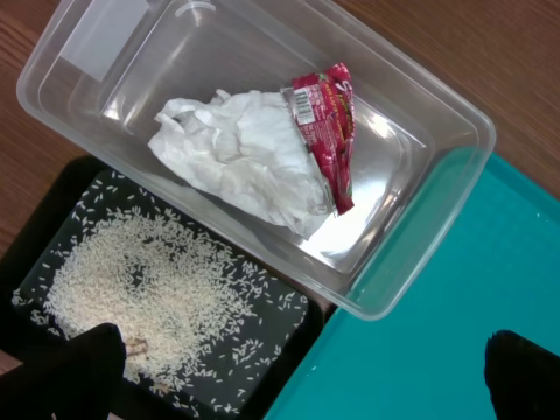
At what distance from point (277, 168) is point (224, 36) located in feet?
0.469

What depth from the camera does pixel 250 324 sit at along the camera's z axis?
38.6 centimetres

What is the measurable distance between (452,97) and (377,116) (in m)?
0.103

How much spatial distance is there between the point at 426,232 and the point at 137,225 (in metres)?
0.270

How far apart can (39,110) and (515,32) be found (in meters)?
0.448

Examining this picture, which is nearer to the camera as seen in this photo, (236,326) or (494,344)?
(494,344)

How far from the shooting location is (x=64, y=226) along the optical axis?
1.237 ft

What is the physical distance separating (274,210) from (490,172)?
0.232 m

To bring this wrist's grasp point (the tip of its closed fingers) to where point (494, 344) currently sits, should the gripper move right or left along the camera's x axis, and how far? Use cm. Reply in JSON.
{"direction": "right", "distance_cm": 4.7}

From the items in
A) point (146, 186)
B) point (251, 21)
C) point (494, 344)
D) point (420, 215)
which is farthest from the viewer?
point (251, 21)

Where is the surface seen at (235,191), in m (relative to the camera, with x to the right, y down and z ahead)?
(-0.040, -0.016, 0.350)

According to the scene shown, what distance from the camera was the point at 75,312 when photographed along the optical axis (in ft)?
1.252

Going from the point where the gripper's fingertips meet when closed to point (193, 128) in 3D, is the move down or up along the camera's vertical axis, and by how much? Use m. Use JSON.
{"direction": "up", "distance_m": 0.105}

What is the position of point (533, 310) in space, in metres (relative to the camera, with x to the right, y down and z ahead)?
(0.279, 0.111, 0.393)

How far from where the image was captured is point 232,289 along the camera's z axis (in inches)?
15.13

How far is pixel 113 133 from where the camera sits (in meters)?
0.368

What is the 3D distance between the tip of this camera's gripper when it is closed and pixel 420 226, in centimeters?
26.3

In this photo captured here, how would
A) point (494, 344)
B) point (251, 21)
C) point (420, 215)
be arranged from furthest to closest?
1. point (251, 21)
2. point (420, 215)
3. point (494, 344)

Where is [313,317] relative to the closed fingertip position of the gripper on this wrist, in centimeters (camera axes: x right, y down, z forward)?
(2.8, 7.6, 29.2)

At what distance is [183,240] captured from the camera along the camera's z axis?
38.1cm

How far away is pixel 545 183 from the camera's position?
392mm

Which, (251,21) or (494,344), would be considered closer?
(494,344)

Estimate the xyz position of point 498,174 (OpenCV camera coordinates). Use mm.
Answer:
(230, -38, 382)

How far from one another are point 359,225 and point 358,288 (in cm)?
6.3

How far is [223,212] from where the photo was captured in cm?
36.5

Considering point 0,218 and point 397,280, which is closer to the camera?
point 397,280

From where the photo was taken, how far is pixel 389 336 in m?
0.391
